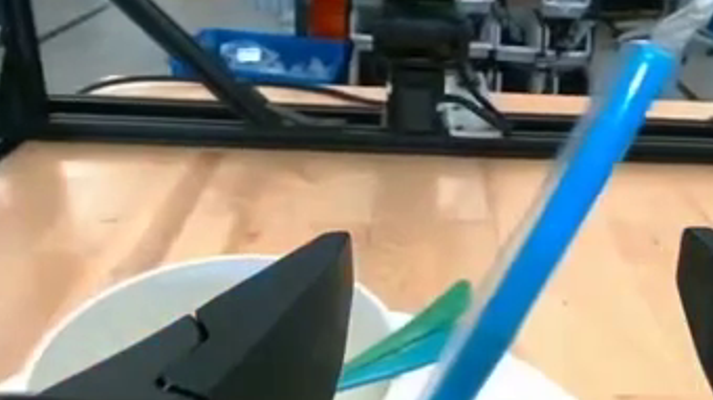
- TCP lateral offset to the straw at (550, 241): right by 0.5 cm
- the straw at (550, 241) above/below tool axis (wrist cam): up by 0.7 cm
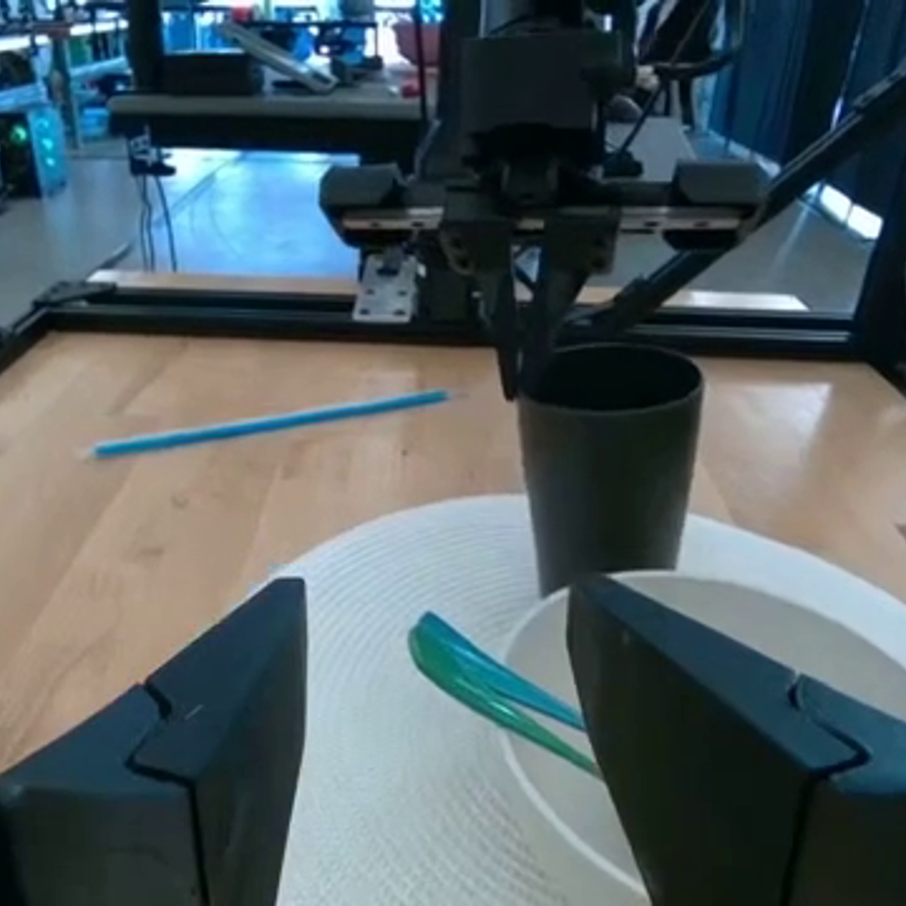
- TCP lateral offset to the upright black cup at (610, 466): right by 9.3 cm
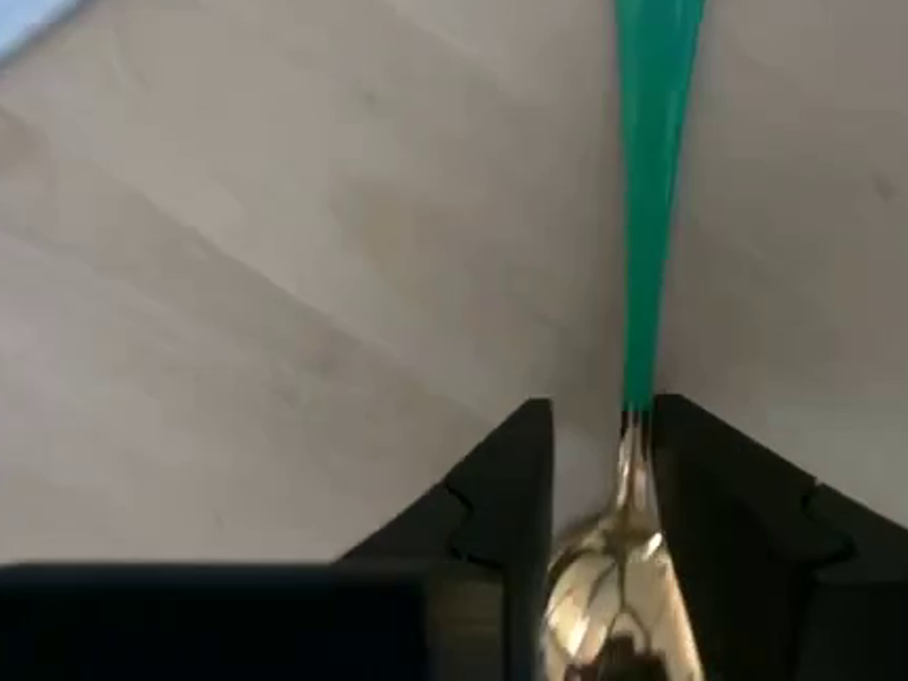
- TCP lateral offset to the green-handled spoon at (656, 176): right by 0.8 cm
